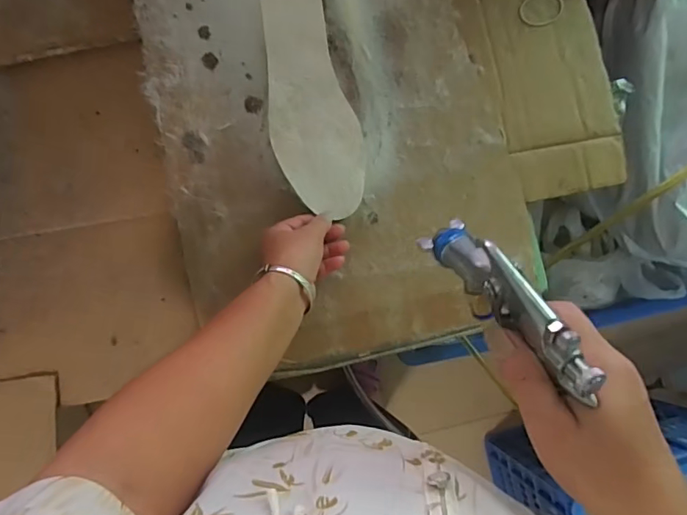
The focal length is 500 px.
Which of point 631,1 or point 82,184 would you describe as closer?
point 82,184

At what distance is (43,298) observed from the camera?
526 mm

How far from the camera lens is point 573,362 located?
254 millimetres

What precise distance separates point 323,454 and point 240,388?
101 millimetres

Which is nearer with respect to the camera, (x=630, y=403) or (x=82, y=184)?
(x=630, y=403)

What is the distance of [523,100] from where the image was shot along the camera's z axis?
58.5 cm

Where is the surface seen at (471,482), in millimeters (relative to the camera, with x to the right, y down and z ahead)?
(71, 126, 285)

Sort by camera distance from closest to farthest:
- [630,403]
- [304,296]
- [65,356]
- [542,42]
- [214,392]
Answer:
[630,403] < [214,392] < [304,296] < [65,356] < [542,42]

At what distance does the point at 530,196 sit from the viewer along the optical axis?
588 millimetres

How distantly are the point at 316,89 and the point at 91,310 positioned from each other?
13.54 inches

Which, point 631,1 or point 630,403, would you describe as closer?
point 630,403

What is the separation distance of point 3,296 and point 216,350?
0.314 meters

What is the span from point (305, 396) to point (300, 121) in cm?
81.8

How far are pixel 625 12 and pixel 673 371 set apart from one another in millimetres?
1076

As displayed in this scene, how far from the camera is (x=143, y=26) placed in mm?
527

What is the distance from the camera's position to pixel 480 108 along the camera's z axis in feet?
1.872

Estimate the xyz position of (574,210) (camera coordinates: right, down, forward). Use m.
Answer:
(0.359, -0.075, 0.793)

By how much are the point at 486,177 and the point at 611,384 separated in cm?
34.5

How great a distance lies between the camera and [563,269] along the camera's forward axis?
0.850m

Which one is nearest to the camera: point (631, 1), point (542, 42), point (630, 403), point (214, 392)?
point (630, 403)

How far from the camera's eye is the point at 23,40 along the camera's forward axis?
524 mm

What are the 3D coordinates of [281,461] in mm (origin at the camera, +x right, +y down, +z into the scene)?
(-38, 122, 299)

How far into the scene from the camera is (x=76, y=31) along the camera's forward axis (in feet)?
1.749
